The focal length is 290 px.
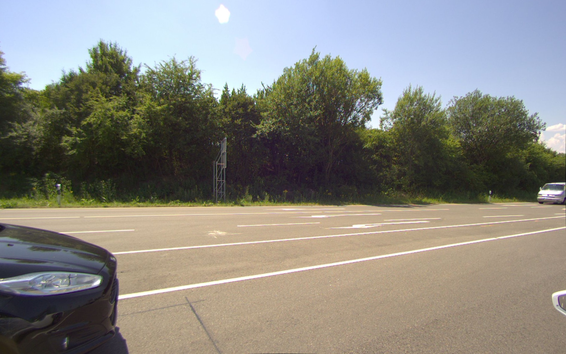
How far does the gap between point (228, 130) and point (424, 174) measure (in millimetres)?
22247

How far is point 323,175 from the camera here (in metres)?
25.9

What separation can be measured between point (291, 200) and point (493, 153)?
28.3 metres

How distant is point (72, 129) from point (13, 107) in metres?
4.69

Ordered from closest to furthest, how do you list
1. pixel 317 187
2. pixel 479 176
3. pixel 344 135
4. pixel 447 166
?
pixel 317 187
pixel 344 135
pixel 447 166
pixel 479 176

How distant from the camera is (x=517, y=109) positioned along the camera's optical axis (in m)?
34.7

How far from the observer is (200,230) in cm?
825

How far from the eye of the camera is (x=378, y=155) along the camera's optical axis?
31.3 metres

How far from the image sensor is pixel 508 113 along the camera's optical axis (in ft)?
107

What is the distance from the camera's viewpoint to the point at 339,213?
13203mm

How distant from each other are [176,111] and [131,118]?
2.99 metres

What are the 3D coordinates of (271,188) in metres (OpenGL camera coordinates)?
(-1.09, -0.71, -23.66)

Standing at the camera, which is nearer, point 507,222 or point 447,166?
point 507,222

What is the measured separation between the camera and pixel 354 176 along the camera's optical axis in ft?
91.8

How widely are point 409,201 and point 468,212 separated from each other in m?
8.08

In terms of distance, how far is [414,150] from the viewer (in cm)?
2898

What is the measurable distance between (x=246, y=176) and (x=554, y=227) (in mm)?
19043

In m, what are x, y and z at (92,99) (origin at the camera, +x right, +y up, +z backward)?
(-12.72, 5.05, -19.16)

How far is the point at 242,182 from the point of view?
23.5 metres

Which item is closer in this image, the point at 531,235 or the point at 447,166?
the point at 531,235

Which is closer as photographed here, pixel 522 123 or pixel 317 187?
pixel 317 187

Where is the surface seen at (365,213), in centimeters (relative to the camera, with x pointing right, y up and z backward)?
(360, -150, -1307)

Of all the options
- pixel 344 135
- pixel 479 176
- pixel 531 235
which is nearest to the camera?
pixel 531 235
